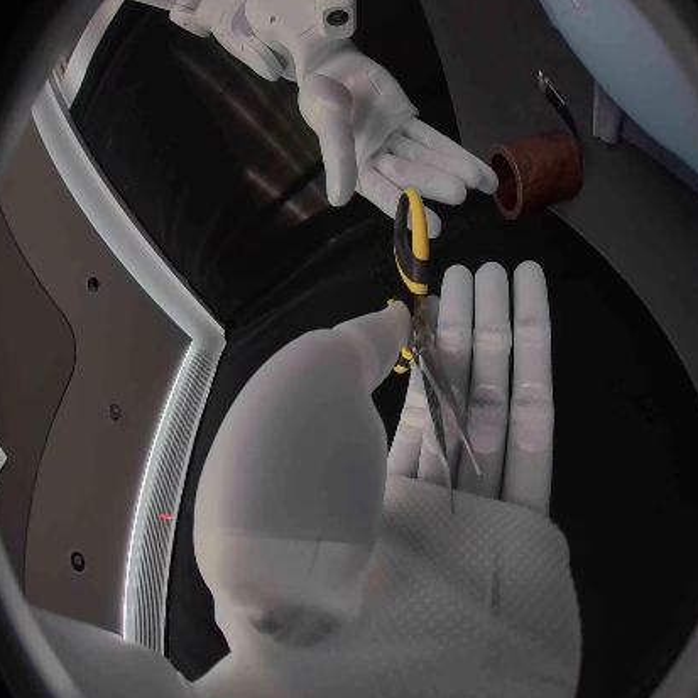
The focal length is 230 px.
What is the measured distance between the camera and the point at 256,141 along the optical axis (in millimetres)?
892

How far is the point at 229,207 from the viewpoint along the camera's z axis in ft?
3.577

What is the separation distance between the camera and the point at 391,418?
2.111 feet

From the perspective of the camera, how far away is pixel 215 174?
0.961m

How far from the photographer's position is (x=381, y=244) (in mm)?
1080

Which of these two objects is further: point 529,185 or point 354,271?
point 354,271

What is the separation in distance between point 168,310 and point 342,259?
112.9 cm

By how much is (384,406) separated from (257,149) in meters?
1.098

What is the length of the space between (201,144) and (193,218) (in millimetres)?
360

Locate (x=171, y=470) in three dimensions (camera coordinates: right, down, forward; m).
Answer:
(-0.982, 0.509, 0.973)

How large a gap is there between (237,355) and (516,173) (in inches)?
58.32

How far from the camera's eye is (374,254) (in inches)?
42.12

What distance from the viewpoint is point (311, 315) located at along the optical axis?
43.64 inches

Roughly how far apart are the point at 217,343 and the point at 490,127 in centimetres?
174.2

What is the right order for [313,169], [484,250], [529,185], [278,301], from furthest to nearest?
1. [278,301]
2. [313,169]
3. [484,250]
4. [529,185]

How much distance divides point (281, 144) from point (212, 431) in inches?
48.39

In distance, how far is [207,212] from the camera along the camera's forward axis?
1.082 meters

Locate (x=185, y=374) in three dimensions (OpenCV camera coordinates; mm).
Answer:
(-1019, 111, 1221)

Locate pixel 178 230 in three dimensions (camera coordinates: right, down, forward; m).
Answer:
(-1.038, -0.579, 1.118)

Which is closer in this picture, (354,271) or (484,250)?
(484,250)

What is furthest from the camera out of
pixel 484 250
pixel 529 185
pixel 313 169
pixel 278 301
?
pixel 278 301

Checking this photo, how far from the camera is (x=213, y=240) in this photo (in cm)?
120.2

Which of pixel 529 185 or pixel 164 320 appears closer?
pixel 529 185
